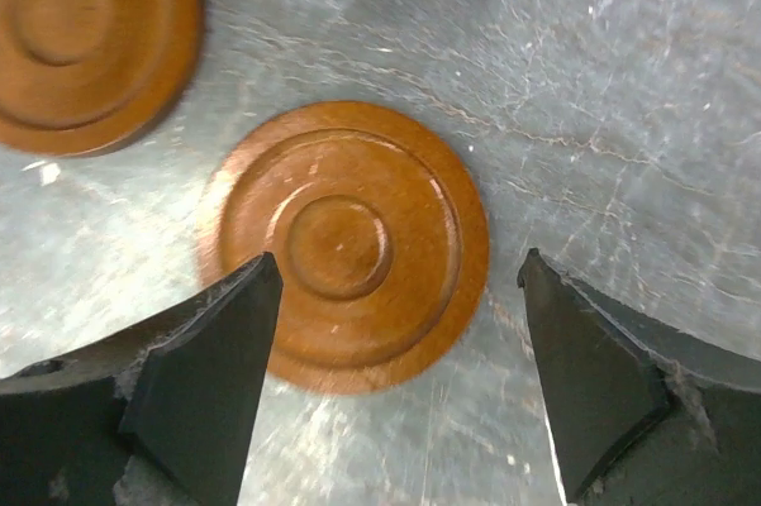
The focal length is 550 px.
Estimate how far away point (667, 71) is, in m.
0.210
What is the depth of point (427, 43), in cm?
21.2
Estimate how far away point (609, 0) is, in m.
0.210
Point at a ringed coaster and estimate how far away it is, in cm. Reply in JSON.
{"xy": [339, 192], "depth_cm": 20.6}
